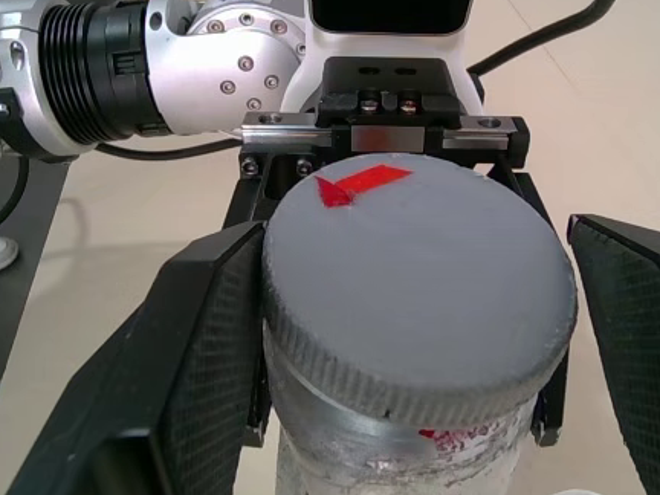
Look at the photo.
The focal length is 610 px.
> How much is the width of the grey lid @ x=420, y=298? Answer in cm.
Around 4.5 centimetres, I'd say.
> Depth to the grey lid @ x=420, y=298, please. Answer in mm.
It's 85 millimetres away.
